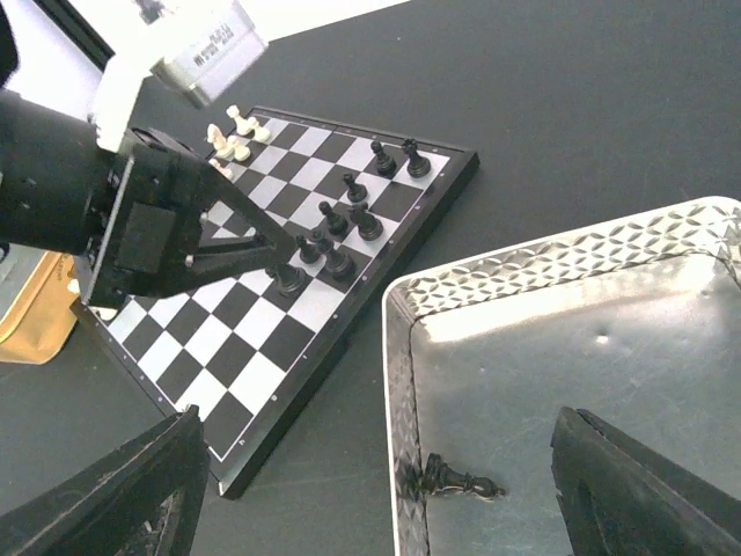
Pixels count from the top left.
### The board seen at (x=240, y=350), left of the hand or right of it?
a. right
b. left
b.

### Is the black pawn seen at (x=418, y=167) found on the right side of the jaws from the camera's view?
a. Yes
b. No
a.

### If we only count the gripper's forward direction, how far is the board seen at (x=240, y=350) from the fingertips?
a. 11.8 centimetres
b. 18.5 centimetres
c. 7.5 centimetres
b.

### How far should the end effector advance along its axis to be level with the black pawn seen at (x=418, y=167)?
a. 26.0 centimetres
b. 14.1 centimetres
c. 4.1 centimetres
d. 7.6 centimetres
a.

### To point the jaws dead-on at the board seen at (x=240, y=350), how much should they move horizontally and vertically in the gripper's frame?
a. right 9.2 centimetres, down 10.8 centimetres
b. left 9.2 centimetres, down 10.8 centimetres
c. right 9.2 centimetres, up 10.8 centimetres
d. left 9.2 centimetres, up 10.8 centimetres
b.

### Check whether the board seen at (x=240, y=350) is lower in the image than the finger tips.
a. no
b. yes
a.

